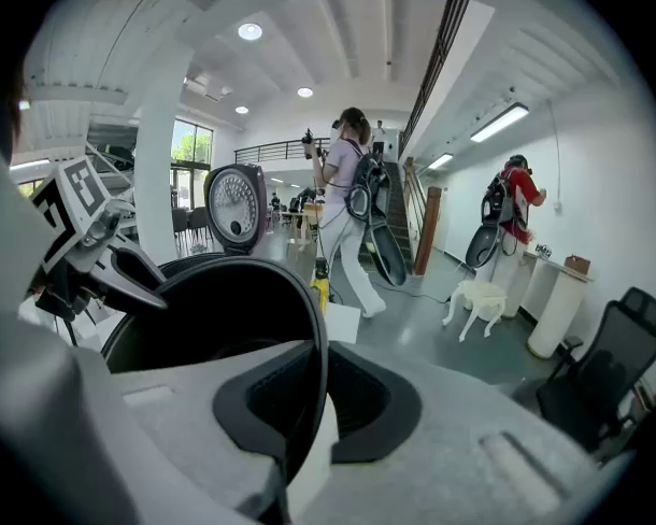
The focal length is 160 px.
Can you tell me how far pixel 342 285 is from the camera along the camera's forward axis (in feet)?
6.190

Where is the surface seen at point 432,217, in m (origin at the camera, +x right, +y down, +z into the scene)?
(1.474, -0.620, 2.026)

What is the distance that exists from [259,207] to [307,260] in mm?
2149

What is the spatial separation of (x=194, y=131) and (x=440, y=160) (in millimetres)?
8034

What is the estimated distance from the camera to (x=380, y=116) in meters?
4.462

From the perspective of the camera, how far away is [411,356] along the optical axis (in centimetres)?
96.4

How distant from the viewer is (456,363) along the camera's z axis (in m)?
0.855

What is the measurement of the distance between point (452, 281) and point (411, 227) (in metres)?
1.369

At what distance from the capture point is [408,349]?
3.381 feet

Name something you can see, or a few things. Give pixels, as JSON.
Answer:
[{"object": "pot", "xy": [219, 312]}]

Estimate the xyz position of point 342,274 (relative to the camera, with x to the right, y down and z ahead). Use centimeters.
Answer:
(19.1, 16.3, 212.7)

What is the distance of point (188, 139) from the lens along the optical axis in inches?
151.75

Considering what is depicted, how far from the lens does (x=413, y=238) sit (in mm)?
2836

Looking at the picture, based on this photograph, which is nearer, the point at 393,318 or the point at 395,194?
the point at 393,318

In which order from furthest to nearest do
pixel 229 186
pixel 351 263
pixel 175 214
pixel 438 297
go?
pixel 175 214 > pixel 438 297 > pixel 351 263 > pixel 229 186

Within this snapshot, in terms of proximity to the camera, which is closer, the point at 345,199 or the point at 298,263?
the point at 345,199

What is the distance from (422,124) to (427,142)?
432 millimetres

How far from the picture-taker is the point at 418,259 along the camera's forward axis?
7.471 ft
